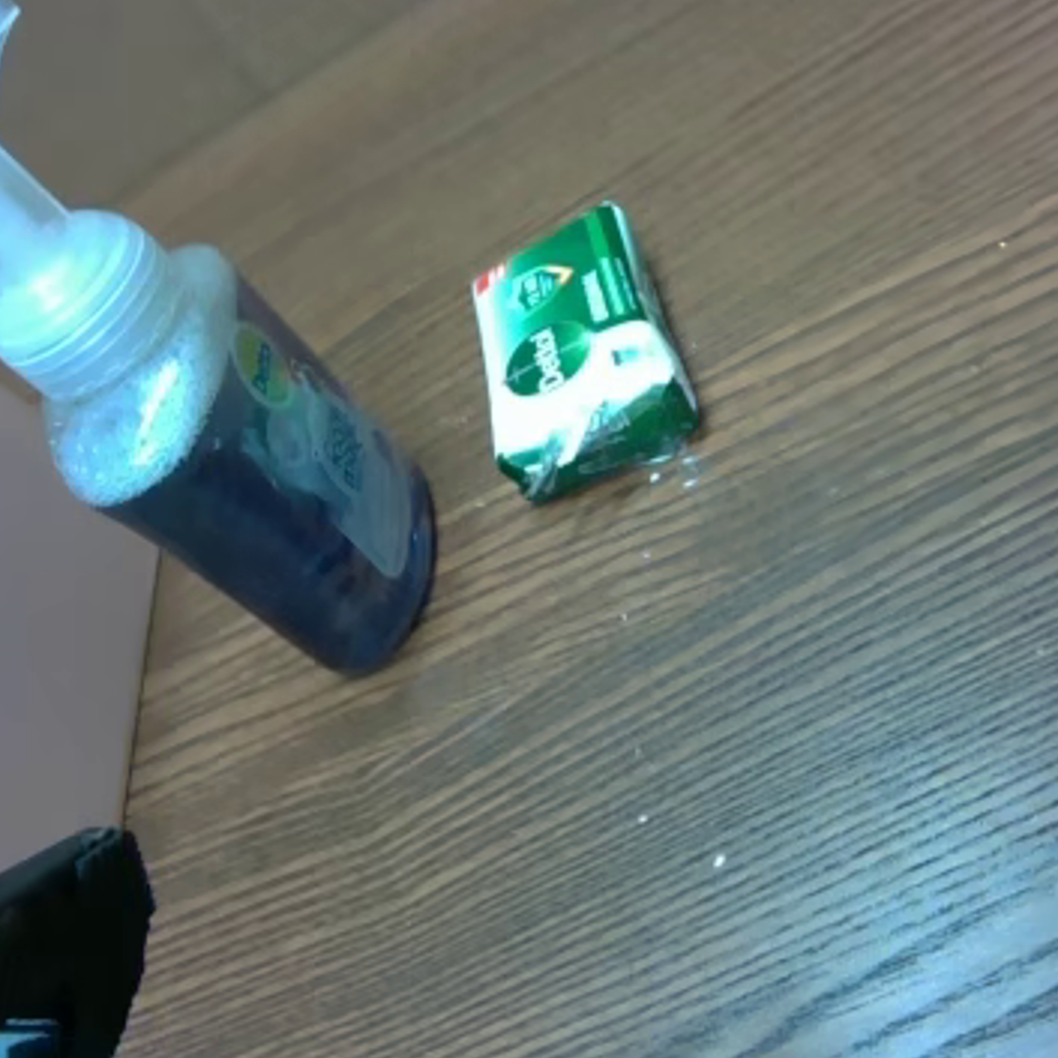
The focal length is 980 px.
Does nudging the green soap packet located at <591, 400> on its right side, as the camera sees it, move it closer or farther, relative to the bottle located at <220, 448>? Closer.
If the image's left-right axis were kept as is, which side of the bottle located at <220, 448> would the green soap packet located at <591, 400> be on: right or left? Right.
